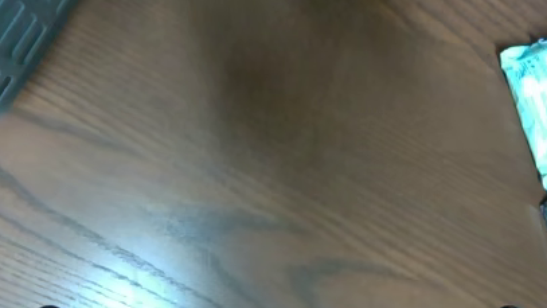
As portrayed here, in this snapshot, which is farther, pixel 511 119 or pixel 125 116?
pixel 511 119

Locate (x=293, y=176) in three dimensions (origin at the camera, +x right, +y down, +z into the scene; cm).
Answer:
(1.6, 1.8, 34.0)

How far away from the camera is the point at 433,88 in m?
0.359

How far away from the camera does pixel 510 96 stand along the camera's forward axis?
1.211ft

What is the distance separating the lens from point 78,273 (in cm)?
31.4

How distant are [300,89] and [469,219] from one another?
0.585 feet

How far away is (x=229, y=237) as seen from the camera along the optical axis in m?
0.331

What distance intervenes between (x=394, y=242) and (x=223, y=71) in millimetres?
191

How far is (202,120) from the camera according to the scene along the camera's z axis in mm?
331

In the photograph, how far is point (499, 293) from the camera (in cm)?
36.2

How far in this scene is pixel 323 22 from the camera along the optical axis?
348 millimetres

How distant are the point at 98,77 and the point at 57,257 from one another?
0.441 feet

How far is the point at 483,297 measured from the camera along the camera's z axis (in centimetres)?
35.9

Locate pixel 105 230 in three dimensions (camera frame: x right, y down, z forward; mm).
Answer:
(-123, 56, 318)

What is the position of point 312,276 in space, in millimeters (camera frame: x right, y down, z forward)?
(31, 96, 339)

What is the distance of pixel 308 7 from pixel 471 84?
0.489 feet

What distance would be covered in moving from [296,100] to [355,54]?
0.061 meters

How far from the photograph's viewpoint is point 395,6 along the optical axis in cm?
35.7

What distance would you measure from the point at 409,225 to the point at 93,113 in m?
0.259
